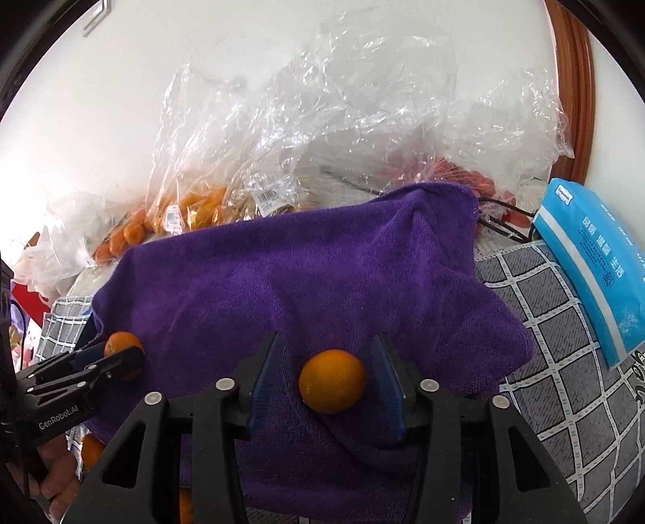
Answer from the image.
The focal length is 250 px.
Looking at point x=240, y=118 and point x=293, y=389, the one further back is point x=240, y=118.
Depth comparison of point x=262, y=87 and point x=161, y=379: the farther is point x=262, y=87.
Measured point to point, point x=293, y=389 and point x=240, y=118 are 0.296 metres apart.
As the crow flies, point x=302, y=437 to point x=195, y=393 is 0.083 metres.
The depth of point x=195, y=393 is 0.139 metres.
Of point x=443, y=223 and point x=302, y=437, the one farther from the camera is point x=443, y=223.
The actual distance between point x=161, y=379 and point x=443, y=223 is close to 0.255 metres.
